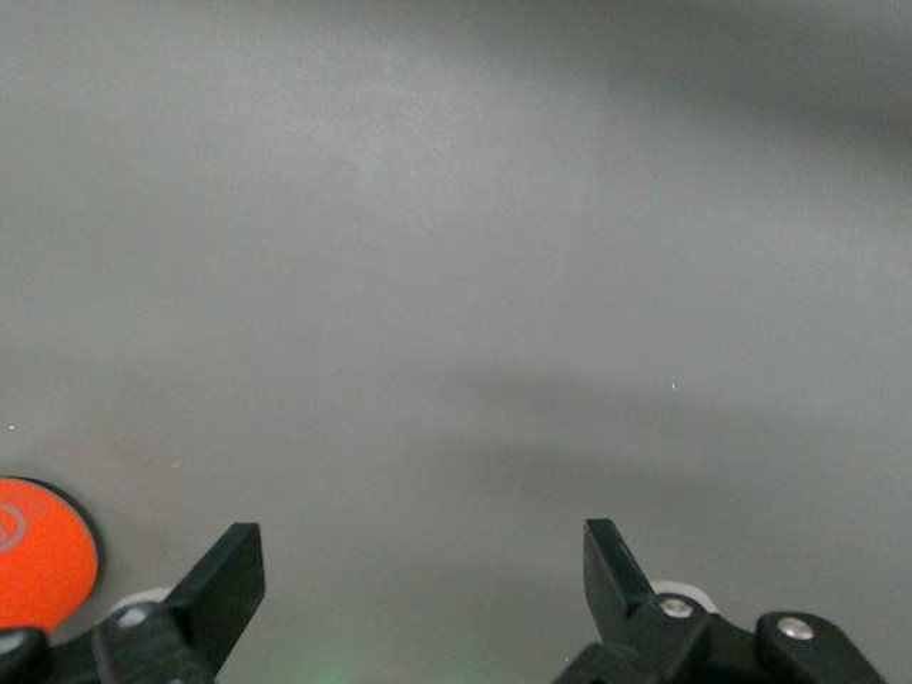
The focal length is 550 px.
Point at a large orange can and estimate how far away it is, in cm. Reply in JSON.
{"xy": [43, 547], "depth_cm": 56.2}
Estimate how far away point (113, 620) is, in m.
0.105
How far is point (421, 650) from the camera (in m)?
0.654
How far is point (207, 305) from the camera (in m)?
0.574
